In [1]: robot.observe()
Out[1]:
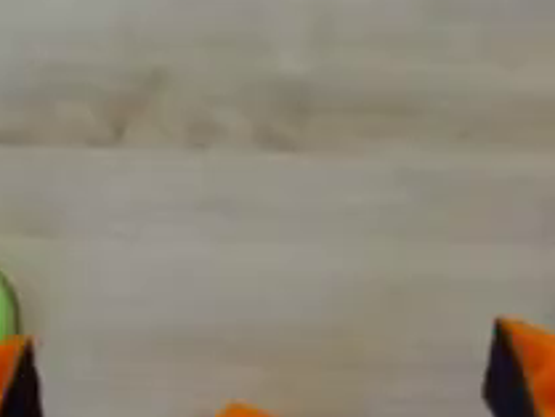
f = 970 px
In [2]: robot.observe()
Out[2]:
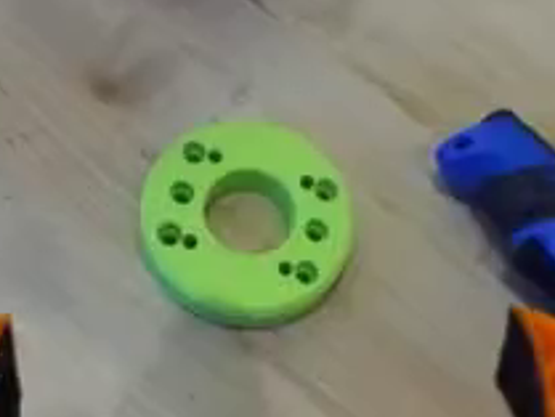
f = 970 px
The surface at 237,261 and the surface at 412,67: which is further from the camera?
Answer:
The surface at 412,67
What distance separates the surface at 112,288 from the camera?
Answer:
399 mm
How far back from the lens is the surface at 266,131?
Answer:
417 mm
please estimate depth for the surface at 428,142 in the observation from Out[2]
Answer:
449 mm
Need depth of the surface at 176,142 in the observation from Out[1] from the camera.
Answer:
462 mm
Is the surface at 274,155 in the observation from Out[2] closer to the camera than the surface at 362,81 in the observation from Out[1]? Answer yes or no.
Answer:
Yes
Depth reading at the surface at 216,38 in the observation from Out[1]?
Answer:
487 mm
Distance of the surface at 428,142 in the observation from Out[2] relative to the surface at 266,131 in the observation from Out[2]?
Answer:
80 mm
